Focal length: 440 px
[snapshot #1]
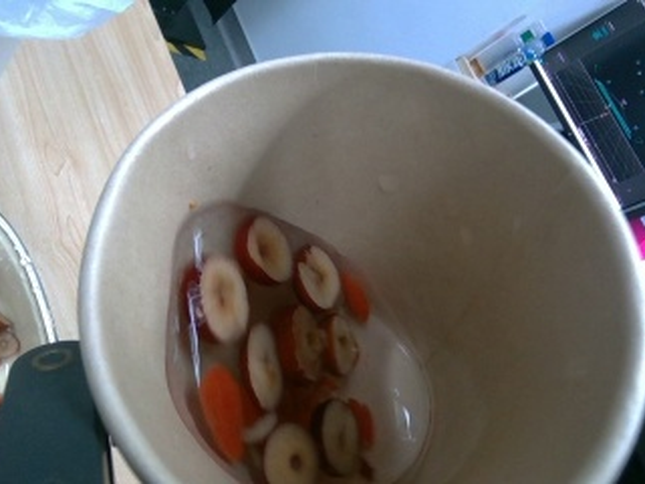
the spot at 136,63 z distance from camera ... 19 inches
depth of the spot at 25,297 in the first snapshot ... 7 inches
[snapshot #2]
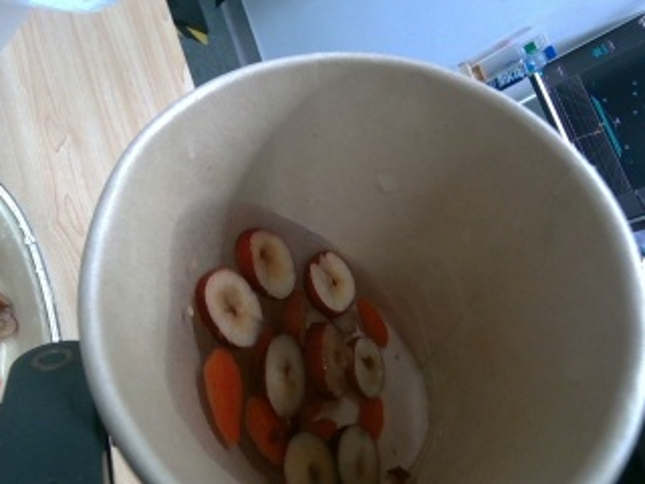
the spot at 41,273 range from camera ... 7 inches
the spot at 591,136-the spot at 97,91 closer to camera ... The spot at 97,91
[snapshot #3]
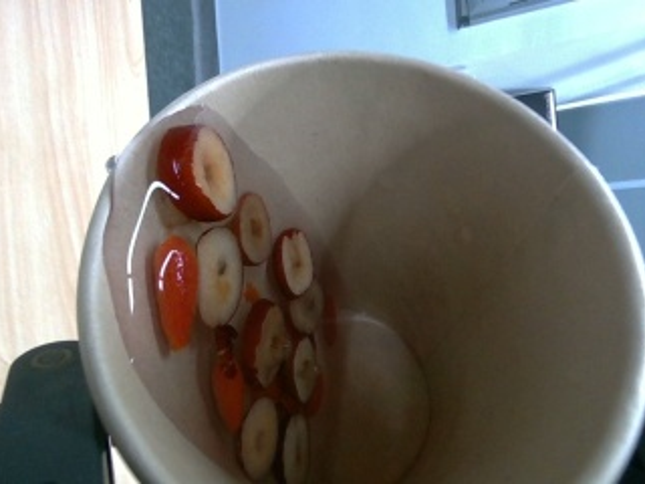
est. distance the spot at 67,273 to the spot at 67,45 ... 8 inches
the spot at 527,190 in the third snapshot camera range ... 3 inches
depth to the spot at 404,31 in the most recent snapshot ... 55 inches
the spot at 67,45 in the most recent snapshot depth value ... 15 inches
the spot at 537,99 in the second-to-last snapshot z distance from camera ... 67 inches
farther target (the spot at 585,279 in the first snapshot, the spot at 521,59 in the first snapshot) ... The spot at 521,59 in the first snapshot
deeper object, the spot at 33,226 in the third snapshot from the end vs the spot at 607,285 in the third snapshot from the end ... The spot at 33,226 in the third snapshot from the end
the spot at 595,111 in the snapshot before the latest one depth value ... 61 inches
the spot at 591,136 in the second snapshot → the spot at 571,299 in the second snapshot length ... 70 inches
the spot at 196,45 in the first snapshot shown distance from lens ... 63 inches
